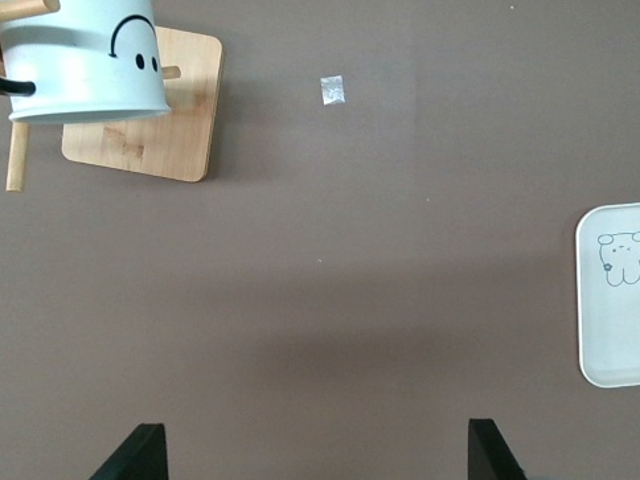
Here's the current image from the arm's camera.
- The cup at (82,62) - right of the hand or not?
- No.
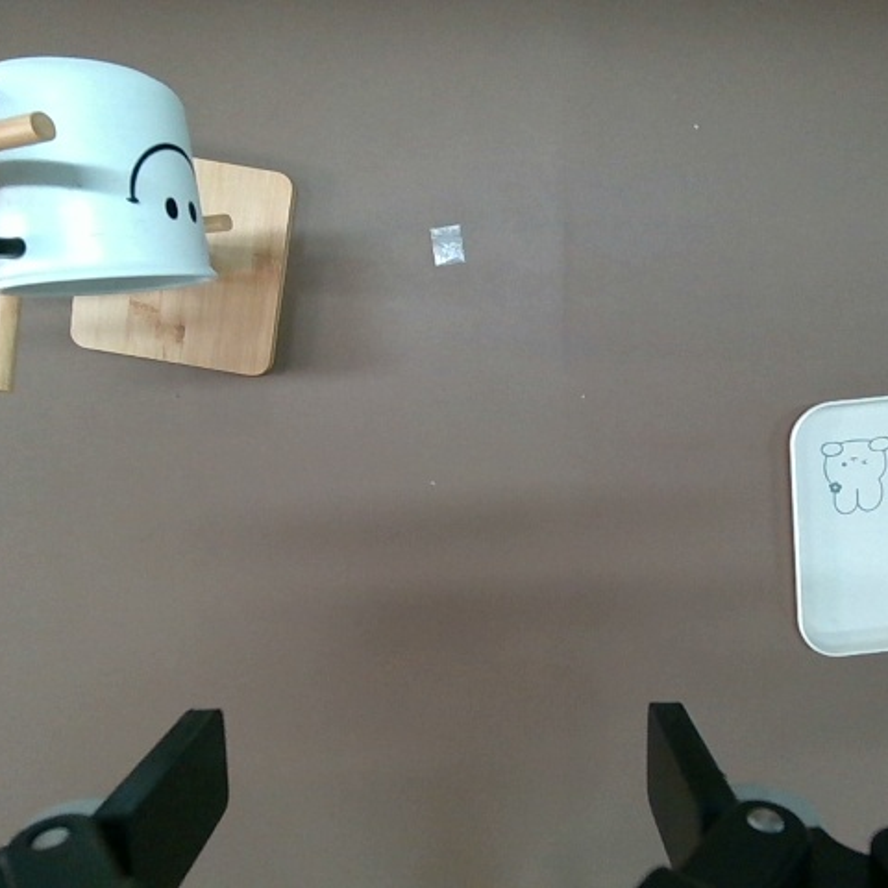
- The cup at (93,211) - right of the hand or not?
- No.
